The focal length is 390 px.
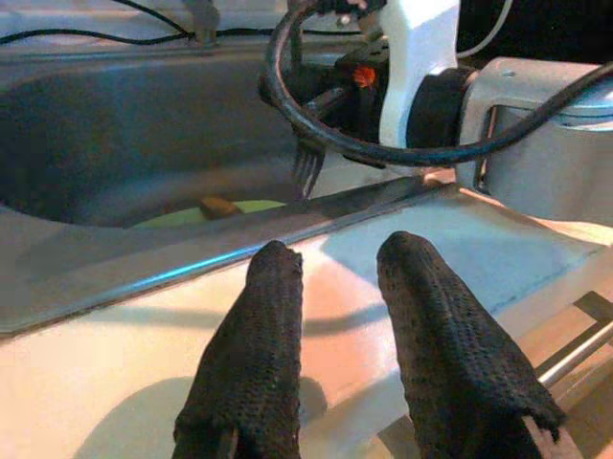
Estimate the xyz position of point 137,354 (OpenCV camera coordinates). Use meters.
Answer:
(-0.052, 0.036, 0.114)

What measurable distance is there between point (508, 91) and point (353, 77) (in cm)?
7.0

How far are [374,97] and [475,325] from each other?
0.142 m

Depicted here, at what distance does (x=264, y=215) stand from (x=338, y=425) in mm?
92

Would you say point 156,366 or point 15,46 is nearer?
point 156,366

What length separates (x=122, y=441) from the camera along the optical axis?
96mm

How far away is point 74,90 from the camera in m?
0.392

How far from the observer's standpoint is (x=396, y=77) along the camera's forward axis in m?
0.167

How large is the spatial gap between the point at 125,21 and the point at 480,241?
498 millimetres

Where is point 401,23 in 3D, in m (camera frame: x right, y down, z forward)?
(0.037, -0.087, 0.155)

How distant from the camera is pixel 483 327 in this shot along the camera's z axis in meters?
0.064

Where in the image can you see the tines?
(306,165)

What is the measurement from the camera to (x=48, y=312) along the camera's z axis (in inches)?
4.61

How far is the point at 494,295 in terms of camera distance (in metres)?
0.147

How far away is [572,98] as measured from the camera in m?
0.131

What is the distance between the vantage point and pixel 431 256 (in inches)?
3.25

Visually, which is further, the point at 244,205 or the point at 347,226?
the point at 244,205

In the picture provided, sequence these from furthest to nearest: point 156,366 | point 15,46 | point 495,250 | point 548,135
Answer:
1. point 15,46
2. point 495,250
3. point 548,135
4. point 156,366
